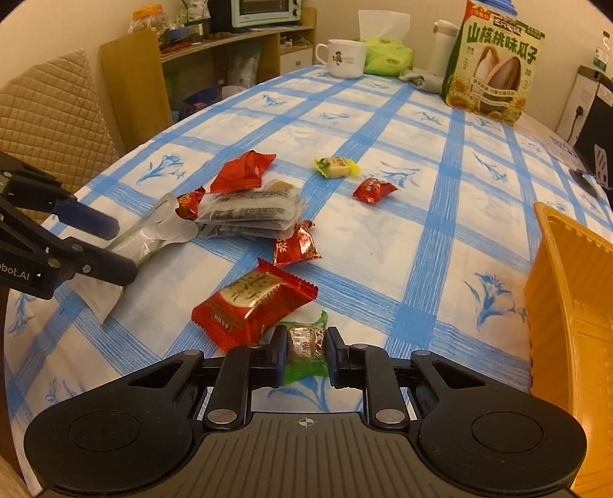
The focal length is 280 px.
lens-to-pixel (x=72, y=190) distance: 68 cm
pixel (x=227, y=361) compared to pixel (x=369, y=419), nearer: Pixel (x=369, y=419)
pixel (x=451, y=243) observed depth: 23 cm
pixel (x=435, y=206) depth value: 26 cm
pixel (x=331, y=280) z-depth: 20 cm
straight-line distance pixel (x=369, y=419) to pixel (x=227, y=361): 5 cm
point-to-point distance pixel (x=331, y=280)–pixel (x=435, y=206): 14 cm
